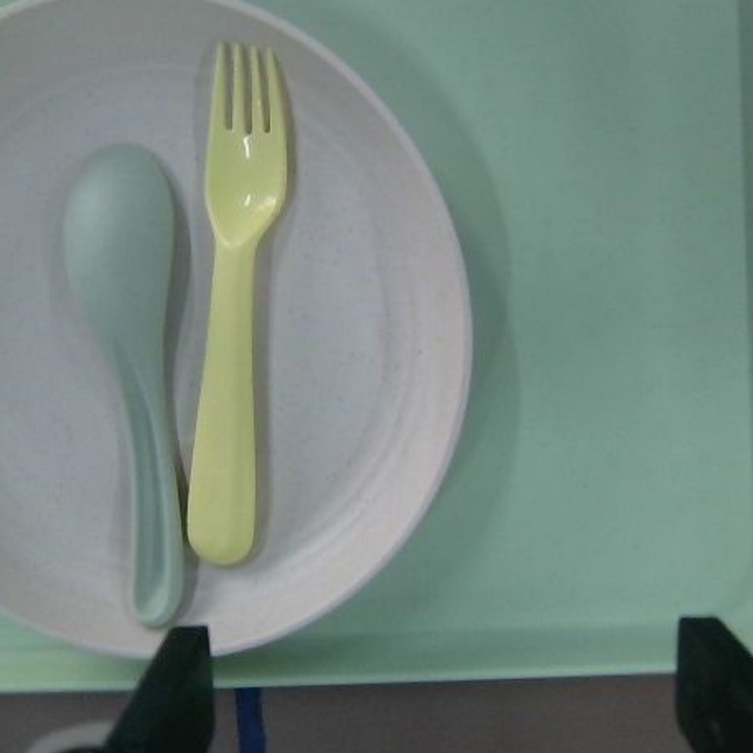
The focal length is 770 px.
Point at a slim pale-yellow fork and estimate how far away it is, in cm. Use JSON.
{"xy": [244, 178], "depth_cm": 22.9}
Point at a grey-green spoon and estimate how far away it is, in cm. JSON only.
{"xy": [121, 203], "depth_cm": 22.9}
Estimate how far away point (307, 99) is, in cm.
22.3
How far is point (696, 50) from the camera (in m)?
0.223
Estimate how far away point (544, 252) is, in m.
0.235
